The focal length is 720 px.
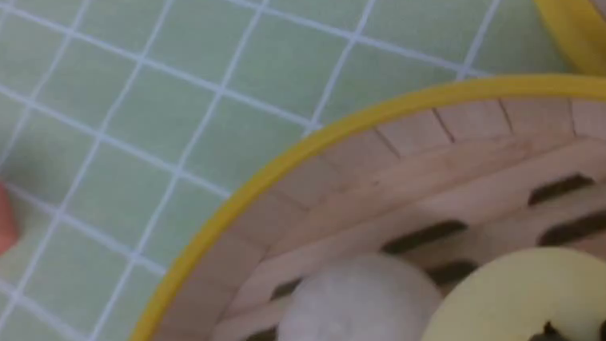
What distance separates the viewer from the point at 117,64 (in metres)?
0.346

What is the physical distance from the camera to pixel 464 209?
0.761ft

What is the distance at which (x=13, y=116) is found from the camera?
0.364 metres

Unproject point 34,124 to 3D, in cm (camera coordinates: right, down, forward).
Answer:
(-13.1, -2.3, 35.5)

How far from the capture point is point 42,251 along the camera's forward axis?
0.326 m

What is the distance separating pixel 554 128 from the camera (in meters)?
0.223

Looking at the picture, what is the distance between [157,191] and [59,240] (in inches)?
2.10

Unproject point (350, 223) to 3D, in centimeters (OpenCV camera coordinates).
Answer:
(1.6, 1.8, 24.2)

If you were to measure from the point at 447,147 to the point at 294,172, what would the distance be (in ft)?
0.179

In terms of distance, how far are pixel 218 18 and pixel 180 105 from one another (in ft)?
0.143

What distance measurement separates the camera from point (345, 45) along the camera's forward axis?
0.298 m

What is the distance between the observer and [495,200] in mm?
229

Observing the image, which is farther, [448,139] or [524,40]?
[524,40]

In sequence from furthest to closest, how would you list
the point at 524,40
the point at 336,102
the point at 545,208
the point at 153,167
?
the point at 153,167
the point at 336,102
the point at 524,40
the point at 545,208

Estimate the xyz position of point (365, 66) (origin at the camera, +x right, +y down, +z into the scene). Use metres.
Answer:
(0.025, -0.041, 0.291)

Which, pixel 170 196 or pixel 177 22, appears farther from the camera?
pixel 177 22

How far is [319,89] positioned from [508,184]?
0.096m

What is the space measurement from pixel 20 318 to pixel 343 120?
191mm

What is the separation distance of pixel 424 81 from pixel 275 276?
0.316 feet

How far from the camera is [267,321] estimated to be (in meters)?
0.237

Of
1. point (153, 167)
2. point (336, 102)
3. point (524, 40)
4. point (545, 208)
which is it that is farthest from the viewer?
point (153, 167)

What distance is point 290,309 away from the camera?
20.4 cm

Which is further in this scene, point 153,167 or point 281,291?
point 153,167
